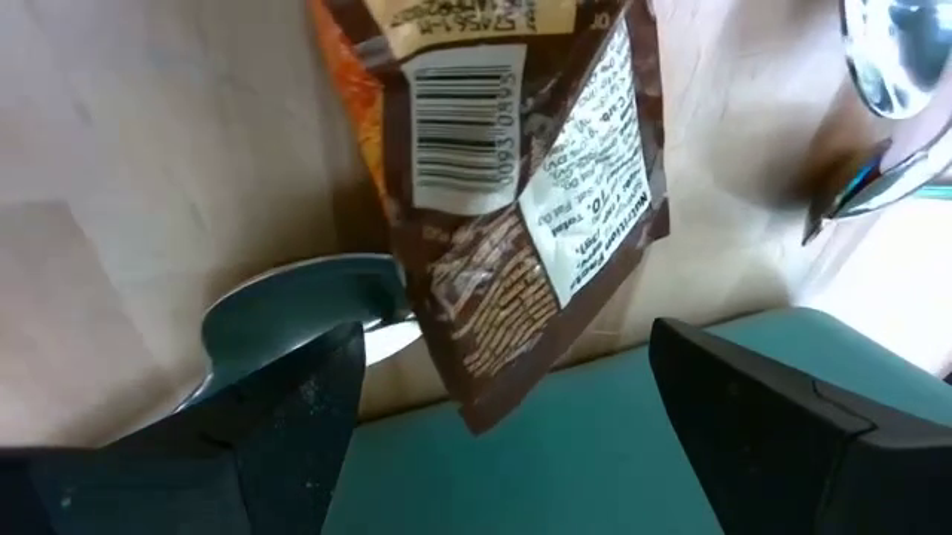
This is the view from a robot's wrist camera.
Relative to the gripper, the food packet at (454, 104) is on the left.
Seen from the wrist camera, the food packet sits off the gripper axis vertically, at 2.1 inches up.
